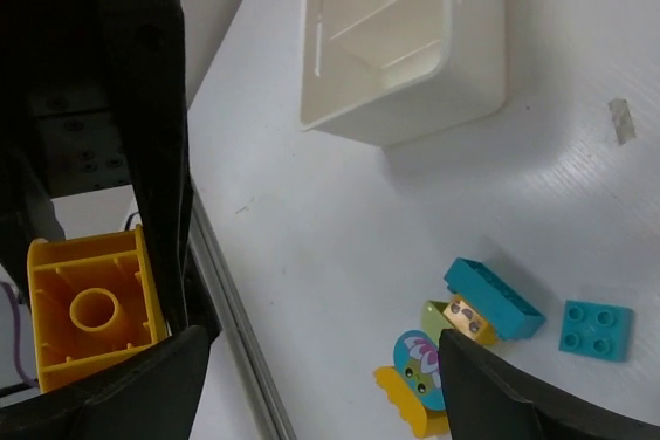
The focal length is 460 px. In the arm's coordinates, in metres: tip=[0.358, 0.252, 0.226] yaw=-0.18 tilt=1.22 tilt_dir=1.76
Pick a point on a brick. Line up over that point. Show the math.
Brick: at (89, 309)
Spot straight below the gripper: (558, 354)
Offset right in the picture ≈ -0.040 m
Offset up in the picture ≈ 0.006 m
Picture right, in the arm's axes = (cos(yaw), sin(yaw)) = (cos(-0.18), sin(-0.18)) = (0.984, -0.179)
Picture up, in the arm's axes = (-sin(yaw), cos(yaw)) = (0.179, 0.984)
Move = offset right × picture right + offset up × picture up = -0.040 × (0.984, -0.179) + 0.006 × (0.179, 0.984) = (-0.038, 0.013) m
Target = tip + move = (0.358, 0.252) + (-0.038, 0.013) = (0.320, 0.265) m
Length of the move = √((-0.038)² + 0.013²) = 0.040 m
Lined up before moving (within 0.02 m)? 0.040 ≥ 0.02, so no
